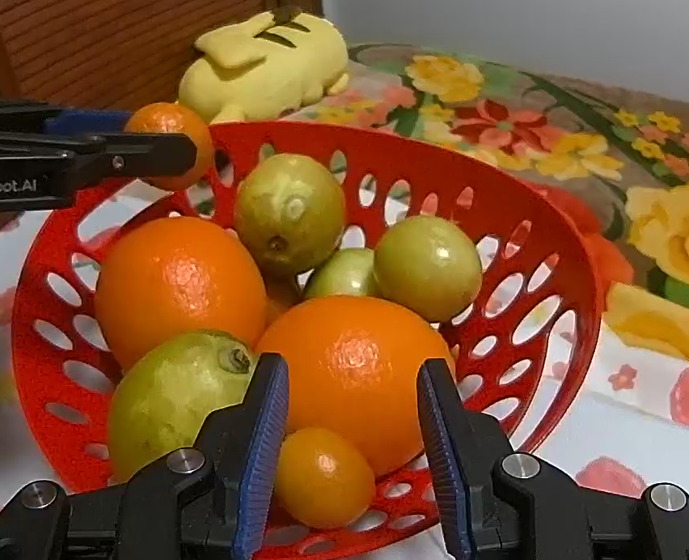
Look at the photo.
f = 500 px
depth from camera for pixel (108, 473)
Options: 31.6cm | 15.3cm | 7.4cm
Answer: 15.3cm
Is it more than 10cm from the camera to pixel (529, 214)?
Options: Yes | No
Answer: Yes
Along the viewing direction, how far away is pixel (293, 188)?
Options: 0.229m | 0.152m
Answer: 0.229m
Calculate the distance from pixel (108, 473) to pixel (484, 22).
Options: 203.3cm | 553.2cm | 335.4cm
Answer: 203.3cm
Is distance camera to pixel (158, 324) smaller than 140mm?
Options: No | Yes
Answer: No
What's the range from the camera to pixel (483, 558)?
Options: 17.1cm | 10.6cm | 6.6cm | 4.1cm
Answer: 6.6cm
